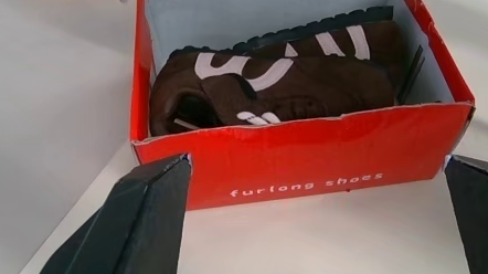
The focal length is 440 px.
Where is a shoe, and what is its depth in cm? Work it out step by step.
Pixel: (203, 88)
Edge pixels: (152, 95), (387, 73)
Size in pixels = sqrt((387 - 152)^2 + (95 - 73)^2) = 236 px
Physical size ≈ 15.6 cm
Depth = focal length * physical size / size in pixels = 440 * 15.6 / 236 = 29.1 cm
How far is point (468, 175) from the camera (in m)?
0.09
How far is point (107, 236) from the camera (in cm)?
6.6
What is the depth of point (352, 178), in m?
0.29
